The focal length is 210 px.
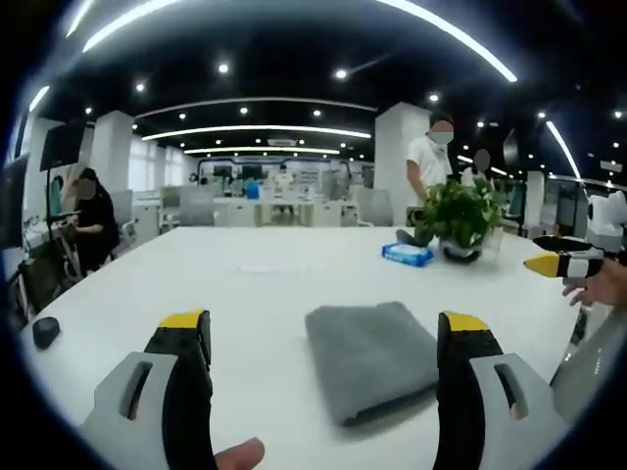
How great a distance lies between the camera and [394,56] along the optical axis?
2032mm

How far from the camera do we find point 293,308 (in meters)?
0.372

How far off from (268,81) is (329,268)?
3489mm

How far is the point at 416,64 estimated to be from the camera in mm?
2104

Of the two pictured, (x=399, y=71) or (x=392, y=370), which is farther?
(x=399, y=71)

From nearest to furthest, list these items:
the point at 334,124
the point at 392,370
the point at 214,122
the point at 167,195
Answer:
the point at 392,370, the point at 167,195, the point at 214,122, the point at 334,124

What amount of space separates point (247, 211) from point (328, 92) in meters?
2.583

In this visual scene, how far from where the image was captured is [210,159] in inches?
213.55

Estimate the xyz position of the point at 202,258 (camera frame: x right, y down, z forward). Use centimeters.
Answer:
(-38.1, 10.2, 58.1)

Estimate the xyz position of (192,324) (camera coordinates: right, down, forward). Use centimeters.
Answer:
(-6.1, 4.6, 7.7)

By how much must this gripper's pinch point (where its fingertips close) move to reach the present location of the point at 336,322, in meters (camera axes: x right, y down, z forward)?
(0.028, 0.114, 0.207)

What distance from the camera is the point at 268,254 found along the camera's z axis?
0.683 meters

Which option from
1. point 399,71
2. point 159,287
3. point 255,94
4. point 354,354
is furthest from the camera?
point 255,94

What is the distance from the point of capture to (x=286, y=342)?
0.278 metres

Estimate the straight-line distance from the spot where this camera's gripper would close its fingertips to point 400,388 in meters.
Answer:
0.185

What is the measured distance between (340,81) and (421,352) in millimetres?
3714

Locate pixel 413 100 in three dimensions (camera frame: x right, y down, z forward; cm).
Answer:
(172.2, -237.0, 309.6)

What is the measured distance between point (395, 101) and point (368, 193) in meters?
2.420

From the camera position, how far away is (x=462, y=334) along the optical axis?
0.234 ft

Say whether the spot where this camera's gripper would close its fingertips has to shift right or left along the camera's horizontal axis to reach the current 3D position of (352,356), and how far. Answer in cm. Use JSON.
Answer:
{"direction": "right", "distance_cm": 4.5}

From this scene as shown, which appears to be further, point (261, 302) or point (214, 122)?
point (214, 122)

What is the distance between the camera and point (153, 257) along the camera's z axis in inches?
21.03

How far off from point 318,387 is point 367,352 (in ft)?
0.308

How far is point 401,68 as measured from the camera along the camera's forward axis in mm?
2293

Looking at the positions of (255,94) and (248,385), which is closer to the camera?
(248,385)

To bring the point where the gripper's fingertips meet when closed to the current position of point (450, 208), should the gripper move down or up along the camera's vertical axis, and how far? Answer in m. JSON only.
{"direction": "up", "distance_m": 0.115}

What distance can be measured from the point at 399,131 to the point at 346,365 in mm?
3776
